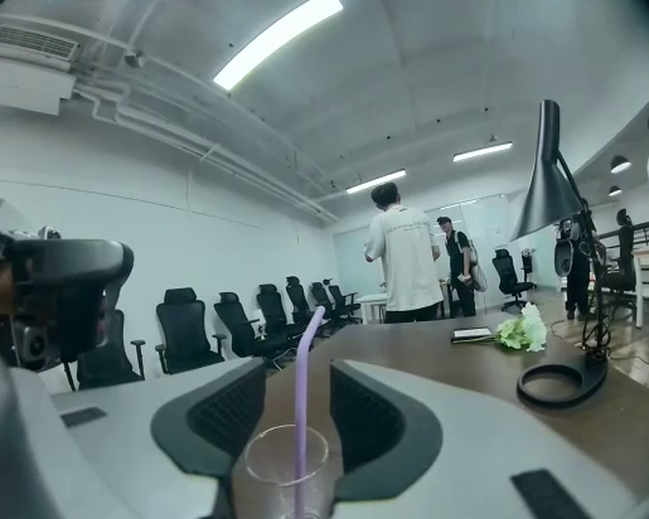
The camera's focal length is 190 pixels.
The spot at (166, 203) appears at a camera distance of 71 inches.
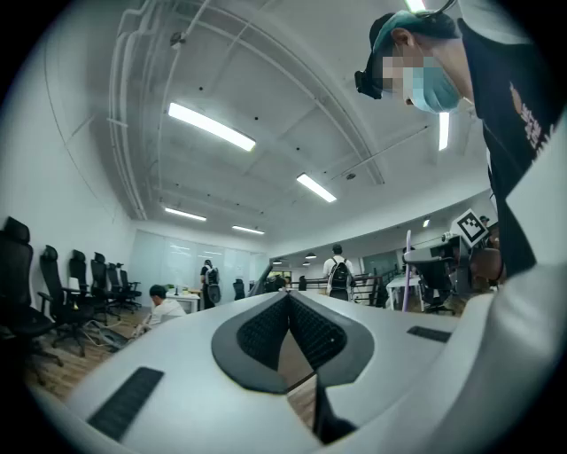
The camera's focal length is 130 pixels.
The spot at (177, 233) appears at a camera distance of 159 inches.
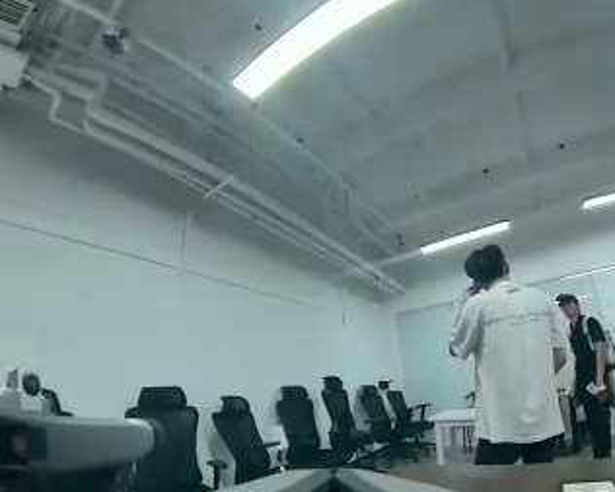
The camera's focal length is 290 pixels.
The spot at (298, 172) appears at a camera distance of 149 inches.
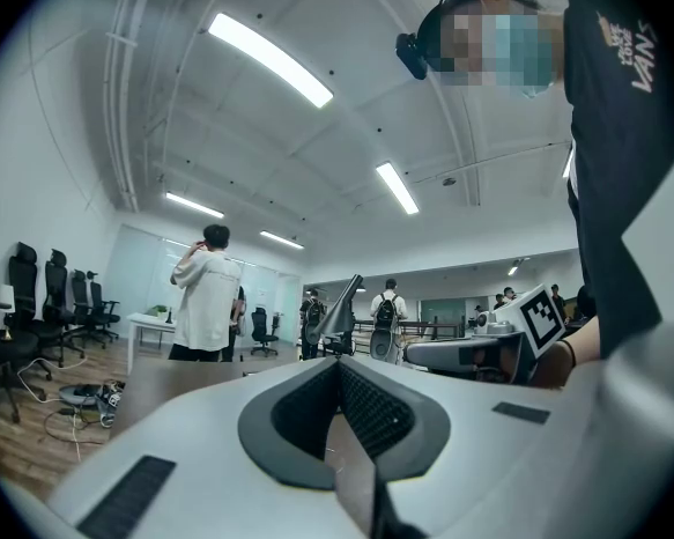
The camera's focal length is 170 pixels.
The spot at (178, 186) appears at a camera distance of 120 inches.
